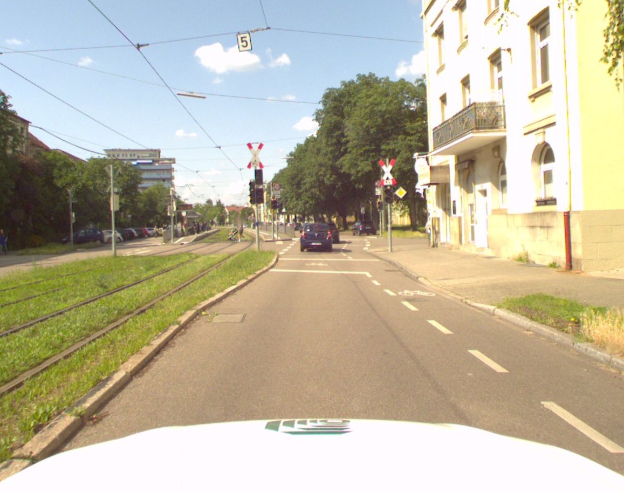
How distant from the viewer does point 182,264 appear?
19002 mm

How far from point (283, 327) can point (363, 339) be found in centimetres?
125

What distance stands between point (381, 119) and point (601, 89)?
3137cm

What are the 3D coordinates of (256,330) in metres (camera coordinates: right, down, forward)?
(-0.77, 1.14, 7.31)

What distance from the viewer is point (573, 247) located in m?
13.8

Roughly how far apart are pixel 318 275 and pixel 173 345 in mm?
8748

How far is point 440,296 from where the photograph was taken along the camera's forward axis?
1110 centimetres

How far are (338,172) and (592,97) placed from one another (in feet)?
143

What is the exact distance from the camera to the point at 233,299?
403 inches

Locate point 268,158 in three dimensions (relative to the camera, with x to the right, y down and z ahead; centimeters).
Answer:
(-208, -421, 2503)

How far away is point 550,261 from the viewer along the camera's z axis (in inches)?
592

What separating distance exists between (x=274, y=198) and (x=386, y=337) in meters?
35.0

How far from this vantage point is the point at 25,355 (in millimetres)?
5954

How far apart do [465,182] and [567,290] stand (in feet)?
43.2

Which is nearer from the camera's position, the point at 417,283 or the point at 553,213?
the point at 417,283

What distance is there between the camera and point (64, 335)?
7.10 m

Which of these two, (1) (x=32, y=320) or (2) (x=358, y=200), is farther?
(2) (x=358, y=200)

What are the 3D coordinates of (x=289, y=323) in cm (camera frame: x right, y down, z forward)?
(-34, 112, 775)

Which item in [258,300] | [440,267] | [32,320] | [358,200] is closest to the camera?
[32,320]

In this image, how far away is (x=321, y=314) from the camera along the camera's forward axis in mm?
8655

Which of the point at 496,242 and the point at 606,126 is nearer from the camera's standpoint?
the point at 606,126

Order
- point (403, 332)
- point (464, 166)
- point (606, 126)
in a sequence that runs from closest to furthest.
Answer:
point (403, 332) → point (606, 126) → point (464, 166)

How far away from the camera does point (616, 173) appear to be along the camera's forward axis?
13361 mm
